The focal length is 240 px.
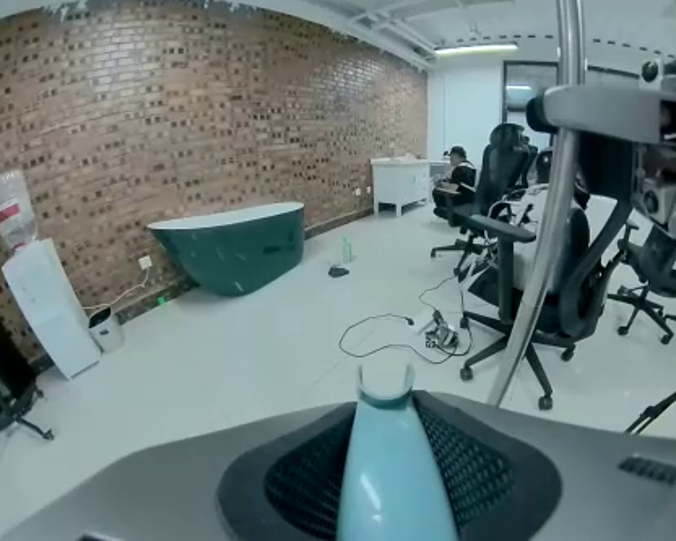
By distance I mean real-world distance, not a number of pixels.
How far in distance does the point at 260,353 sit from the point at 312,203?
1880 mm

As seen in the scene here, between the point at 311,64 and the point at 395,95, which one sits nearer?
the point at 311,64

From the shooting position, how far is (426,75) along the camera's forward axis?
352.1cm

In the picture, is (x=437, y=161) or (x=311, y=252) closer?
(x=311, y=252)

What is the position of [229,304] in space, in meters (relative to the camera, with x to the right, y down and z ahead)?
(-0.795, 0.244, 1.762)

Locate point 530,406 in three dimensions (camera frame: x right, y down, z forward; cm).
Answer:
(78.4, 58.2, 74.5)

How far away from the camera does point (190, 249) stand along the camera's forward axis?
4.896 ft

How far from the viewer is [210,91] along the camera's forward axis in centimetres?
165.7

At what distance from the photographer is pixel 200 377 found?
3.836ft

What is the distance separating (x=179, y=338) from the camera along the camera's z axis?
1465 millimetres

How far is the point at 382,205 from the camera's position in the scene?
3.567 metres

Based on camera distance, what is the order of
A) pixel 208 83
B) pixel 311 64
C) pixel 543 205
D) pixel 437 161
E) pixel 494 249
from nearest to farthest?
pixel 543 205, pixel 494 249, pixel 208 83, pixel 311 64, pixel 437 161

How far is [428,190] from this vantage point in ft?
12.011

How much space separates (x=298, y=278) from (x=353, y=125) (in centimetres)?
207.8

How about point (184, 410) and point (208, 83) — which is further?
point (208, 83)

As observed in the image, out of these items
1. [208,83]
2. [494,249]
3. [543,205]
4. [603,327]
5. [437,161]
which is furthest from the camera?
[437,161]

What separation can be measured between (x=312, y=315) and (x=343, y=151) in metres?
2.166

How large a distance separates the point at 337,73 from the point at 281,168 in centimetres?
131.8

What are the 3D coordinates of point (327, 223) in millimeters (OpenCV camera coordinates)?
(-133, -570, 2961)

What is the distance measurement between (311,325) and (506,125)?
5.825 feet

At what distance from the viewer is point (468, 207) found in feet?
5.907

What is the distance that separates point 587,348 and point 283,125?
9.704 feet

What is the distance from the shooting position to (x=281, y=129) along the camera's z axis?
220.7 cm
